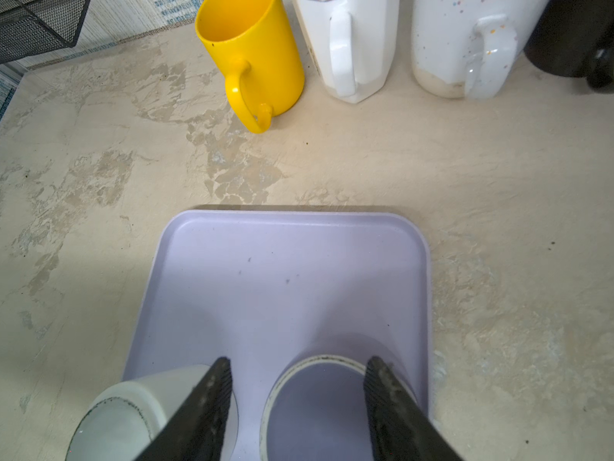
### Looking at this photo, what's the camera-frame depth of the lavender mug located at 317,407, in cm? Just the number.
13.0

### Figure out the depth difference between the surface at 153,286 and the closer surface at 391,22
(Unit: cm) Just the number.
6.7

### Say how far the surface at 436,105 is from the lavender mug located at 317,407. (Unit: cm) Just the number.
25.7

